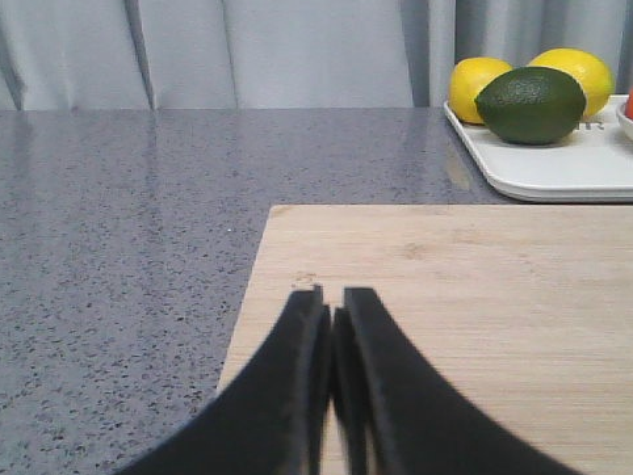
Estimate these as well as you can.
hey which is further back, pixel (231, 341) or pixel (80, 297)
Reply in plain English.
Comparing pixel (231, 341) with pixel (80, 297), the object at greater depth is pixel (80, 297).

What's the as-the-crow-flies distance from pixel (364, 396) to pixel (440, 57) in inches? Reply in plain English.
A straight line from pixel (364, 396) to pixel (440, 57) would be 24.6 inches long.

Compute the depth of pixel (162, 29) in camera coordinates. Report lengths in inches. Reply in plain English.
Pixel (162, 29) is at a depth of 25.5 inches.

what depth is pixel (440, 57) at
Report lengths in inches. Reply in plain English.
The depth of pixel (440, 57) is 26.2 inches.

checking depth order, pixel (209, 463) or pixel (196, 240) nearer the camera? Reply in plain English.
Pixel (209, 463) and pixel (196, 240) differ in depth, and the closer of them is pixel (209, 463).

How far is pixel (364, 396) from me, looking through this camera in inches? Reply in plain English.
Measured from the camera, pixel (364, 396) is 3.5 inches away.

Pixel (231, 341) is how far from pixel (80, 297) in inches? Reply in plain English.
The distance from pixel (80, 297) to pixel (231, 341) is 4.2 inches.

